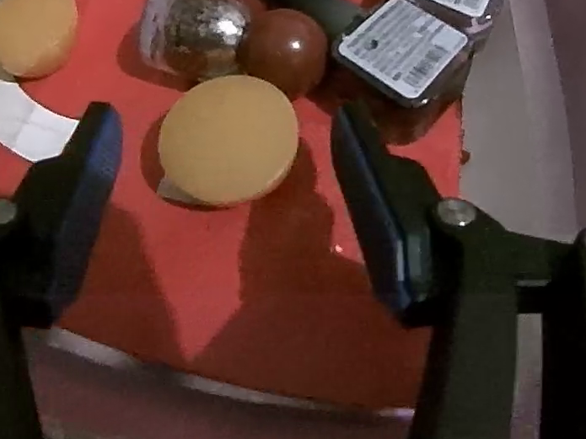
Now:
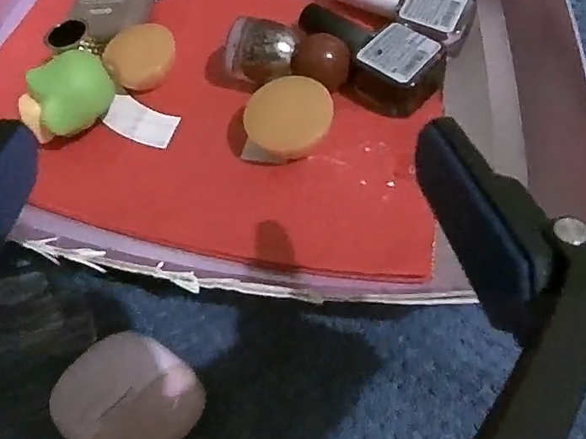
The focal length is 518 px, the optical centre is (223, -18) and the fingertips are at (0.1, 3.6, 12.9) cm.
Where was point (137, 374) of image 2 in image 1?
out of view
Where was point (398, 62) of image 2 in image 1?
[403, 63]
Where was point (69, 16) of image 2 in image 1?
out of view
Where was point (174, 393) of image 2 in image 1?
out of view
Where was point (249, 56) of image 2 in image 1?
[175, 40]
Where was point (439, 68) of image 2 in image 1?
[463, 73]
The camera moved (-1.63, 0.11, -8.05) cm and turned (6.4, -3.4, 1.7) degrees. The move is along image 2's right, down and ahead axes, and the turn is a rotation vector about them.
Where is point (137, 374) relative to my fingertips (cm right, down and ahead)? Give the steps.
Match in image 1: out of view, so can't triangulate
Depth by eye ≈ 13.0 cm
Right of the camera ≈ -2.8 cm
Down from the camera ≈ 12.7 cm
Offset = (right, down, depth) − fingertips = (-2.8, 12.7, 13.0) − (0.1, 3.6, 12.9) = (-2.9, 9.1, 0.1) cm
Between the fingers? no
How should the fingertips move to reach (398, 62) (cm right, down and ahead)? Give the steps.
Match in image 1: (403, 63)
Lens distortion: small
Corrected for the turn = (403, 63) rotated by (-6.4, 3.4, -1.7) degrees = (446, 120)
Parallax in y = 120 − 62 = 58 px
Pixels from centre = 120 − (-18) = 138 px
Depth = (focal length × move down − pixels from centre × move ahead) ÷ parallax = (518 × 0.11 − 138 × (-8.05)) ÷ 58 = (56.98 − (-1110.9)) ÷ 58 = 1167.88 ÷ 58 = 20.1 cm
Right of the camera ≈ 7.2 cm
Down from the camera ≈ 3.3 cm
Offset = (right, down, depth) − fingertips = (7.2, 3.3, 20.1) − (0.1, 3.6, 12.9) = (7.1, -0.3, 7.2) cm
Between the fingers? no
